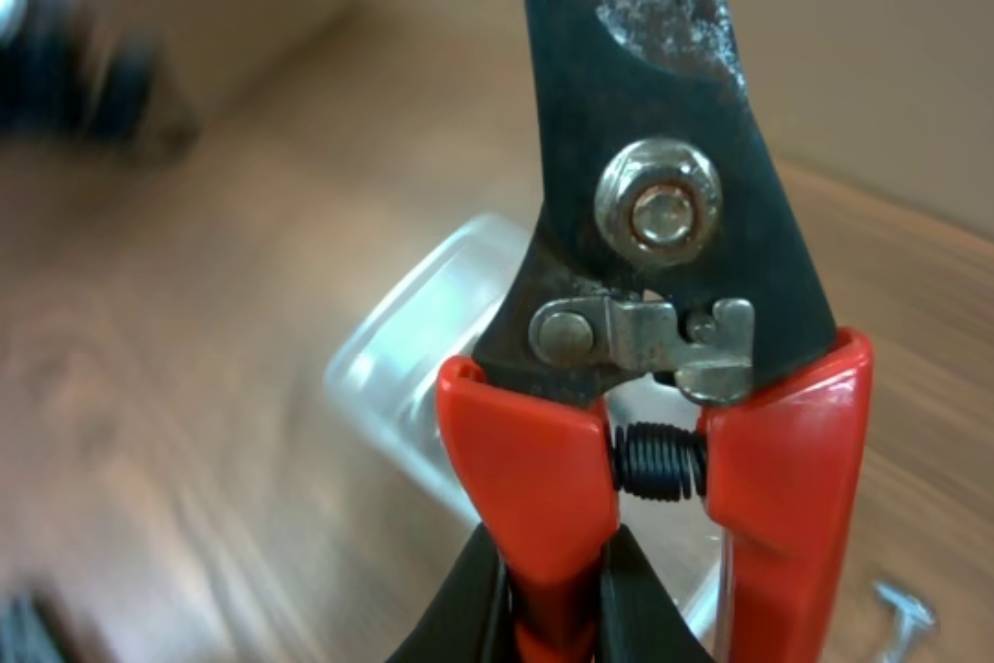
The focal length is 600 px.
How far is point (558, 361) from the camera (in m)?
0.075
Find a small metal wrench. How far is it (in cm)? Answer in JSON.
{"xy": [915, 619], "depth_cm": 38.9}
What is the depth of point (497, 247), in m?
0.590
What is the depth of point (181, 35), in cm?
74.1
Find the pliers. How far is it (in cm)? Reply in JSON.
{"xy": [665, 288], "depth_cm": 7.1}
